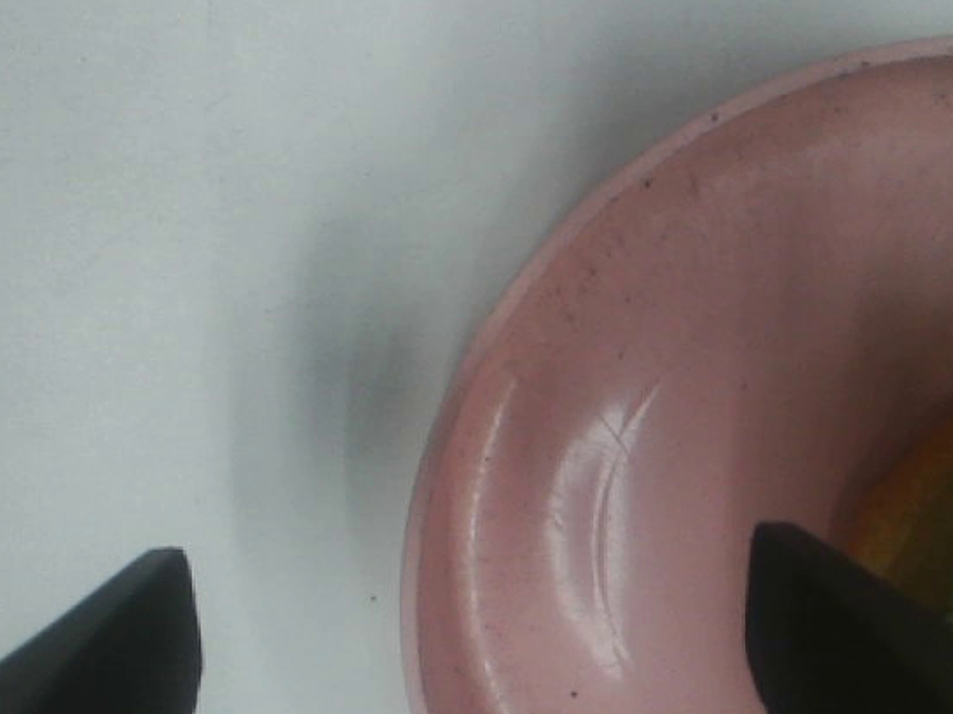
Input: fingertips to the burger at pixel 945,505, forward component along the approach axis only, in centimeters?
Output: About 5.7 cm.
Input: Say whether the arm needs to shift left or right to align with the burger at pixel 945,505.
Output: Right, as far as I can tell.
